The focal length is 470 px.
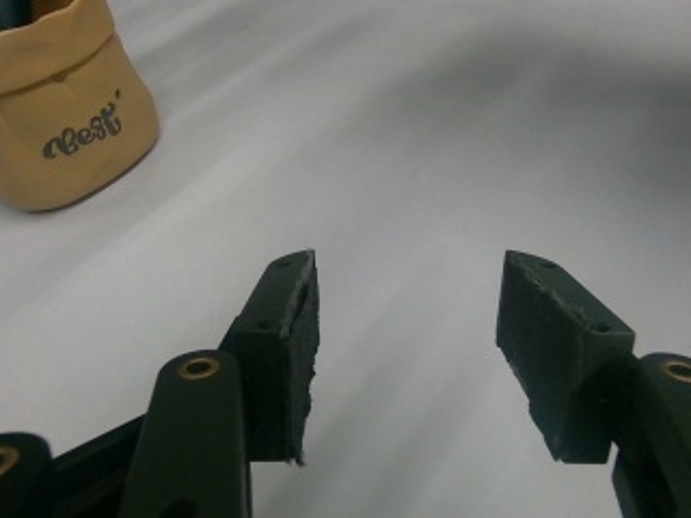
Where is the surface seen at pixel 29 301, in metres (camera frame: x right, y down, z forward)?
(-0.128, 0.017, 0.196)

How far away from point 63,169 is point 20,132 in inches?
0.86

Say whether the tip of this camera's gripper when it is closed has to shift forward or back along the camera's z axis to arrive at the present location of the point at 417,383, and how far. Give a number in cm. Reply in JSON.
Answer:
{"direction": "forward", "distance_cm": 6.4}

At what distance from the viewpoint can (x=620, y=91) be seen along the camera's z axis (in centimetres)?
26.7

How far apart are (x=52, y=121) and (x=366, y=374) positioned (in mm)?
158

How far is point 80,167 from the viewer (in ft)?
0.69

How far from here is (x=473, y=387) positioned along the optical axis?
17.5 cm

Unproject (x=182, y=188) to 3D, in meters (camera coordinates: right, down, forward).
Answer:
(-0.077, -0.033, 0.227)

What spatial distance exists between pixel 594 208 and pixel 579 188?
13mm

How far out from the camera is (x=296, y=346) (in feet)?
0.27

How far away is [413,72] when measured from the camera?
0.27 meters

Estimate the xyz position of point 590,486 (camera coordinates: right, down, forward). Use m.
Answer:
(0.085, 0.079, 0.156)

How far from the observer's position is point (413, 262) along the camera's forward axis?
20.5cm

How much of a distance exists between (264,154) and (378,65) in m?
0.09

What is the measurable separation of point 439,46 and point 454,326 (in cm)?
18.8

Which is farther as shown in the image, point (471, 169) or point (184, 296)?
point (471, 169)

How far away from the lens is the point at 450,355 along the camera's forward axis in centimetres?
18.2

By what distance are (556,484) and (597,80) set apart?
0.23 m

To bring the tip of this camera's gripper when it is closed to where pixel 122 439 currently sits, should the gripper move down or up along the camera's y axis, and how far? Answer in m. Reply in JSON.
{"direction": "down", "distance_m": 0.017}

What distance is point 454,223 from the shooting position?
216 mm

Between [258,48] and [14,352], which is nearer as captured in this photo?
[14,352]

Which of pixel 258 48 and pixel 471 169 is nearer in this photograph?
pixel 471 169

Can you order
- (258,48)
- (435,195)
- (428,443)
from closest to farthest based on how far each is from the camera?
1. (428,443)
2. (435,195)
3. (258,48)

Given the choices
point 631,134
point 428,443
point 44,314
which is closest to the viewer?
point 428,443

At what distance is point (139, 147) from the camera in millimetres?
228

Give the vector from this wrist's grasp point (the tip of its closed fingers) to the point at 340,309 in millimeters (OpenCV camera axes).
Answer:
(-17, 13, 80)

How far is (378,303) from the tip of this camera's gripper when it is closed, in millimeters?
82
